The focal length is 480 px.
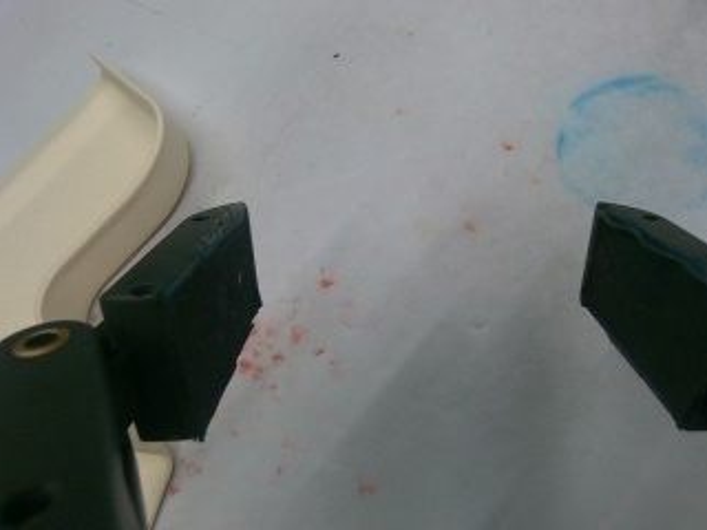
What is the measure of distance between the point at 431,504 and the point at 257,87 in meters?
0.165

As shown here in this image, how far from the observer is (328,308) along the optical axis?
0.143 meters

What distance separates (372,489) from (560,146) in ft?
0.354

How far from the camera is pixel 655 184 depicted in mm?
122

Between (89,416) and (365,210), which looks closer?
(89,416)

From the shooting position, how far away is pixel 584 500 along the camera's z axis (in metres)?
0.100

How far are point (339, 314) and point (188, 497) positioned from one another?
0.064 meters

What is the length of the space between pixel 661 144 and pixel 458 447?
0.099m

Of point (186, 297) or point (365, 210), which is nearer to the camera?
point (186, 297)

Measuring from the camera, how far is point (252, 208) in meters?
0.171

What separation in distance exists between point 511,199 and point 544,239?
0.016 metres

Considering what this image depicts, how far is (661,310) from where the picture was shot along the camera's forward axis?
0.250 feet

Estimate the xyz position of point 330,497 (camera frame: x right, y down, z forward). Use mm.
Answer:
(-6, 58, 120)

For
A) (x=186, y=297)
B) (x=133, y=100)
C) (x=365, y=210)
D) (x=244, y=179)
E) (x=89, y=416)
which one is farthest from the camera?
(x=133, y=100)

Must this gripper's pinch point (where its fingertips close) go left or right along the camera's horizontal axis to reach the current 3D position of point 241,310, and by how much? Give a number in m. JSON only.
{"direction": "left", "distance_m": 0.038}

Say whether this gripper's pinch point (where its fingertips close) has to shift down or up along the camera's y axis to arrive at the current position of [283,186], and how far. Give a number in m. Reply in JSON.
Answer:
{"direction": "up", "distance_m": 0.023}

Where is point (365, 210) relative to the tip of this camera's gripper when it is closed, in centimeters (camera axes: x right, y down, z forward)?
(-1.0, -1.3, 4.6)

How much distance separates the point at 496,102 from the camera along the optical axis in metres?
0.152

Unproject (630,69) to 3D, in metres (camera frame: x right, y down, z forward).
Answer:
(0.085, -0.060, 0.139)

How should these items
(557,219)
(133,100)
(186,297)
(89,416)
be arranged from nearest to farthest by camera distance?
(89,416) → (186,297) → (557,219) → (133,100)

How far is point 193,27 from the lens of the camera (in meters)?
0.234

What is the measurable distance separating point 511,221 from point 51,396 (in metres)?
0.111

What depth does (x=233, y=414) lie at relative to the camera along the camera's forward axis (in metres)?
0.140

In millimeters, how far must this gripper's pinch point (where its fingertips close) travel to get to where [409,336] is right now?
33

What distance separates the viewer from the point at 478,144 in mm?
147

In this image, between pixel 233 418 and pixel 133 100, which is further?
pixel 133 100

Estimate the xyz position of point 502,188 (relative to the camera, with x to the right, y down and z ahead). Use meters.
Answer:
(0.044, -0.022, 0.138)
